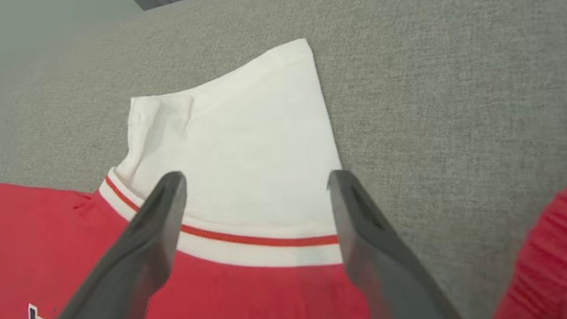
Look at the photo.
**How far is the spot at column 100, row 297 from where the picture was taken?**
63 millimeters.

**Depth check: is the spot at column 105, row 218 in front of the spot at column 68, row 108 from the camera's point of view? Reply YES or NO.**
YES.

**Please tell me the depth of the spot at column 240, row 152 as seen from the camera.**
183 millimeters.

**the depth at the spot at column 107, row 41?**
288 millimeters.

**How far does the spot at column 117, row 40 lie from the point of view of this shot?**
282 millimeters.

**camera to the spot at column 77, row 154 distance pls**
241 millimeters.

